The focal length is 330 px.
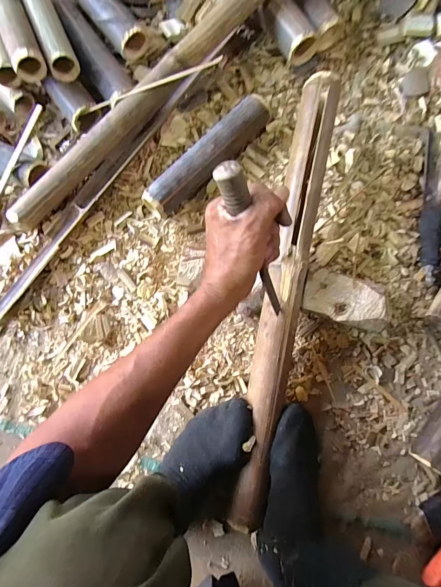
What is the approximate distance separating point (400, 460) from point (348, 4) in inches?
30.98

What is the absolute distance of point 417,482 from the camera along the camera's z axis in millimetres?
543

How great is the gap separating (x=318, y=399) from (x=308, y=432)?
0.064m

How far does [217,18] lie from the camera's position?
0.505m

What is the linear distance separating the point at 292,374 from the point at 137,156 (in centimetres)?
46.6

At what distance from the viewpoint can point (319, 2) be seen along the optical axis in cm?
54.8

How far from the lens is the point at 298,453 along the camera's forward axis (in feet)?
1.574

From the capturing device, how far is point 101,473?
0.951 ft

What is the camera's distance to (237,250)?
0.314 meters

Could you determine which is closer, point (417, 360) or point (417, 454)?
point (417, 454)

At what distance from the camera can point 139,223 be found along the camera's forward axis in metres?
0.573

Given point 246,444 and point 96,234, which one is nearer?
point 246,444

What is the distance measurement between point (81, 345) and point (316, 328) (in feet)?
1.300

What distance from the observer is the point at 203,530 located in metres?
0.523

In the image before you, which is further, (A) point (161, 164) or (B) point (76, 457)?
(A) point (161, 164)

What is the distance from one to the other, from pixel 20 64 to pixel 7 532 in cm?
60.9

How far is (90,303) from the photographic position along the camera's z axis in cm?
54.8

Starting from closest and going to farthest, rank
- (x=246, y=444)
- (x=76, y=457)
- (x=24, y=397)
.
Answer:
1. (x=76, y=457)
2. (x=246, y=444)
3. (x=24, y=397)

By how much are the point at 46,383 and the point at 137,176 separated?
1.291 ft

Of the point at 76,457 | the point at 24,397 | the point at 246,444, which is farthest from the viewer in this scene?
the point at 24,397

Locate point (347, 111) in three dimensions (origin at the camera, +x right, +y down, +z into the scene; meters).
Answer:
(0.223, -0.327, 0.602)

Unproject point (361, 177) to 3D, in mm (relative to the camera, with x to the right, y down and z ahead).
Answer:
(240, -201, 586)

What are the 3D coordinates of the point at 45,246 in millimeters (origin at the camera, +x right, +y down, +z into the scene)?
(-307, -84, 550)
